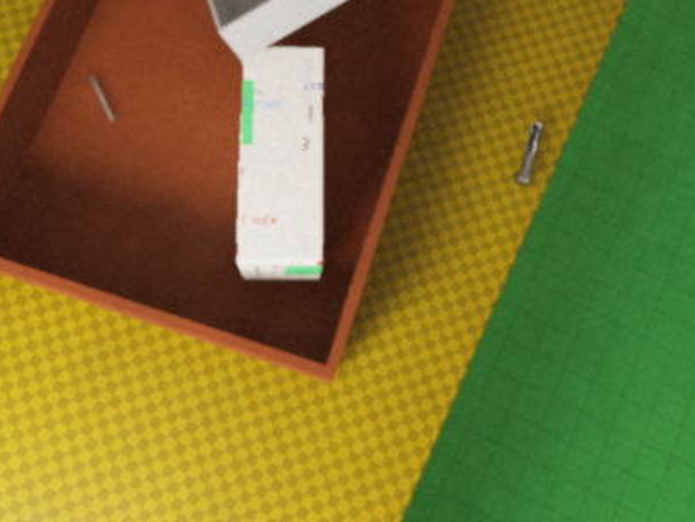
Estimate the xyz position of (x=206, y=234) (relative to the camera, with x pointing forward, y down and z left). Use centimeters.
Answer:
(62.3, -2.3, 11.5)

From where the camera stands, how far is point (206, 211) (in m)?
0.627

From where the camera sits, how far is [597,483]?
4.193 ft

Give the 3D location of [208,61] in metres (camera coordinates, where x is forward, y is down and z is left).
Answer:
(0.650, -0.174, 0.121)

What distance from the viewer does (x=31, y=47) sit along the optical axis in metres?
0.566

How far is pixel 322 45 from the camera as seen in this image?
66.0cm

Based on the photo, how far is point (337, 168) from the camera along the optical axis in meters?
0.641

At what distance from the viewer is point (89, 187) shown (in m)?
0.623

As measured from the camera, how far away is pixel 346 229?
63.2 cm

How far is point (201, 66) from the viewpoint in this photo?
0.648 m

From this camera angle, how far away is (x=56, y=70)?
619 millimetres
